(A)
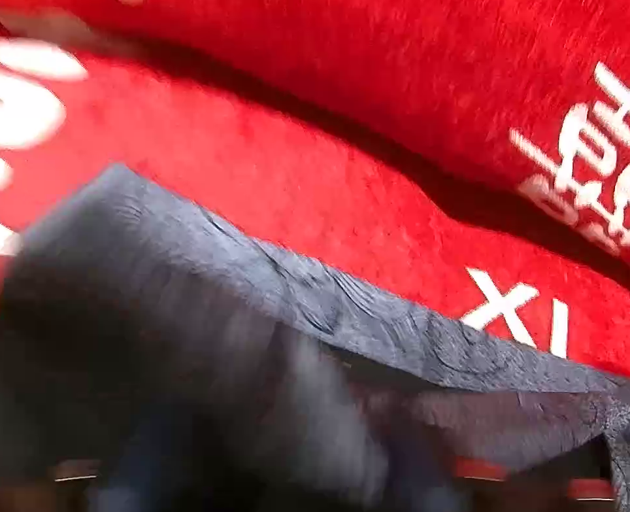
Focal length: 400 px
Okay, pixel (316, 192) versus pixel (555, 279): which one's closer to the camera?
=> Pixel (316, 192)
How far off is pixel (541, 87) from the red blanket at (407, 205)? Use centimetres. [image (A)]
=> About 14.4 cm
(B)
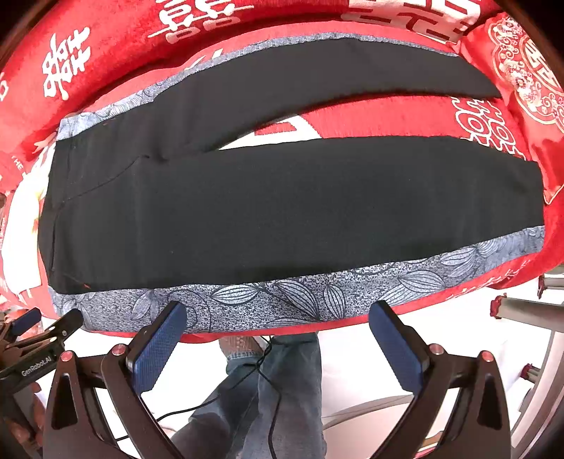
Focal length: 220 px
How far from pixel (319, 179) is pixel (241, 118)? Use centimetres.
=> About 10.9 cm
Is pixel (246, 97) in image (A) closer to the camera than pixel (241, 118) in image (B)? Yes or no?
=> No
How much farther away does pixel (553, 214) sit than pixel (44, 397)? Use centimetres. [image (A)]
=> About 15.8 cm
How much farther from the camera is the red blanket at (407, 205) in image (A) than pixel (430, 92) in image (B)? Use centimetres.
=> 14.9 cm
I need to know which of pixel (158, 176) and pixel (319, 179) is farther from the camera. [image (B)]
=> Pixel (158, 176)
